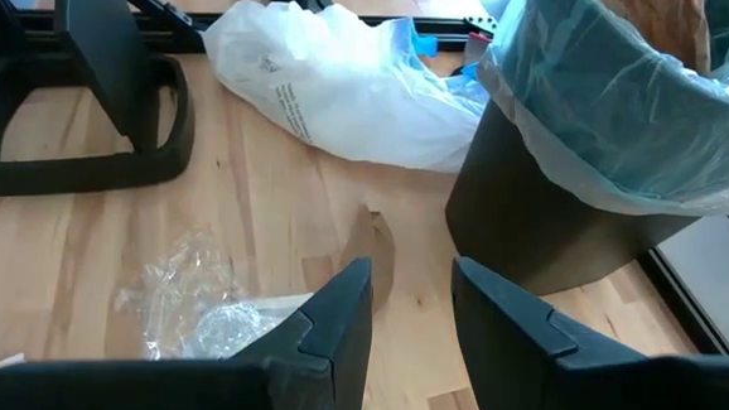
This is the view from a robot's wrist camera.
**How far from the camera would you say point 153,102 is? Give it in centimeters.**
I'd say 49.3 cm.

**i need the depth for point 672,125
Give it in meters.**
Somewhere near 0.204 m.

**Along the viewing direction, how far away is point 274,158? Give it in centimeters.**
Its depth is about 50.1 cm.

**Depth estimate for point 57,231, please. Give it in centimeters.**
It's 40.5 cm away.

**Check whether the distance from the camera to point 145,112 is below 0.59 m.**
Yep.

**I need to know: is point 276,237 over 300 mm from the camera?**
Yep.

